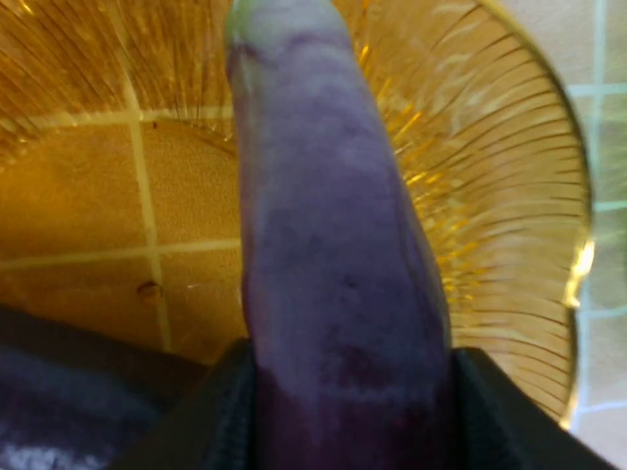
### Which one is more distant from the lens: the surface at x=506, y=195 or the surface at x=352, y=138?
The surface at x=506, y=195.

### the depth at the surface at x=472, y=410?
Approximately 95 mm.

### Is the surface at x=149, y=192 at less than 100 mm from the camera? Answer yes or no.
No.

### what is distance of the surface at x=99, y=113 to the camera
Approximately 169 mm.

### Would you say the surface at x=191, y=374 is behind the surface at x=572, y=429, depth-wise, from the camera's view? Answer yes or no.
No.

